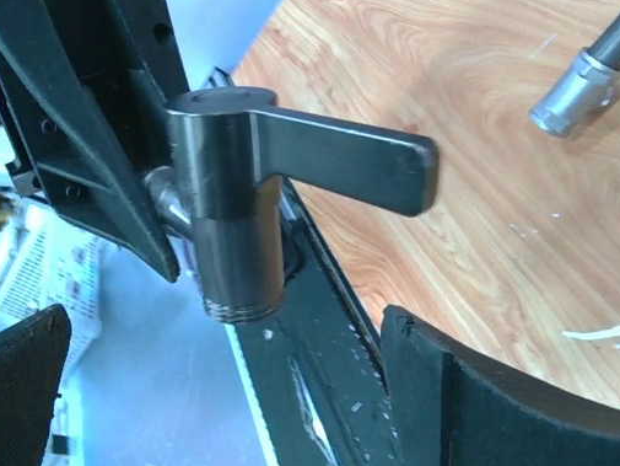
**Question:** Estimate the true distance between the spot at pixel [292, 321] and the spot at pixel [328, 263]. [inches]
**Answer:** about 2.3 in

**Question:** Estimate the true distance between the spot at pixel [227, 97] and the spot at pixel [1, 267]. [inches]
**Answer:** about 53.4 in

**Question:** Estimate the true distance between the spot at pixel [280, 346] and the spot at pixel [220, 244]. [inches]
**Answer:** about 13.1 in

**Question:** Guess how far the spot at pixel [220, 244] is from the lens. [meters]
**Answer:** about 0.141 m

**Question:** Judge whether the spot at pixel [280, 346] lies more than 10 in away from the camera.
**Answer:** yes

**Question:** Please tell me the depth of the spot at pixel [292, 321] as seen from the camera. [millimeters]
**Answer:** about 464 mm

